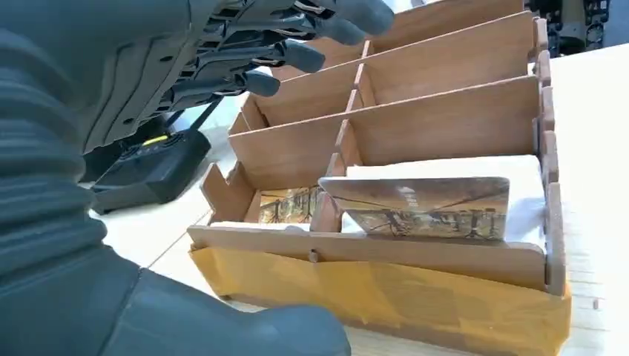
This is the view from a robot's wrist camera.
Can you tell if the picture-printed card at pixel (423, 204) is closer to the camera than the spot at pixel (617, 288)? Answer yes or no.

yes

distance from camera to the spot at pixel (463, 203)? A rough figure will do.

around 10 cm

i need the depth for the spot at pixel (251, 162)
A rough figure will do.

around 25 cm

